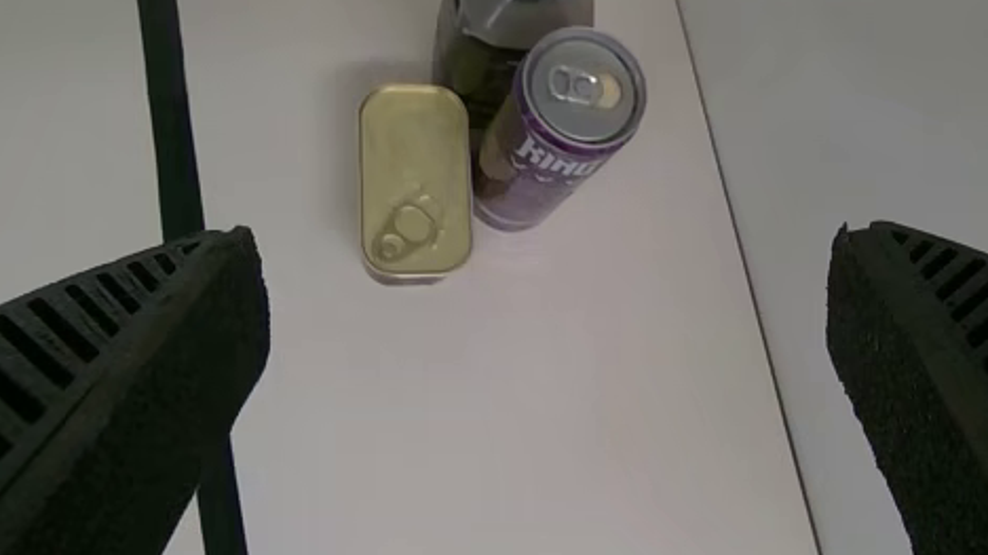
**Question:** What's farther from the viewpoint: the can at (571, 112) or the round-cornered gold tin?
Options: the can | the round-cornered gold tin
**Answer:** the round-cornered gold tin

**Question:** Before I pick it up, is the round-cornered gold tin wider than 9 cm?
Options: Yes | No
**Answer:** No

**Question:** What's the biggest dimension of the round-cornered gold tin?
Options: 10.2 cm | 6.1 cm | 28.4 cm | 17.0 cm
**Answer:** 10.2 cm

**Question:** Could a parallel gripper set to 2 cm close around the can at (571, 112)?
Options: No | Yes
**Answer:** No

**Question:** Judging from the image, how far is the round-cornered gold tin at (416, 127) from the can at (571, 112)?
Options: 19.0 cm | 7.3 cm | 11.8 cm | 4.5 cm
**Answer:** 11.8 cm

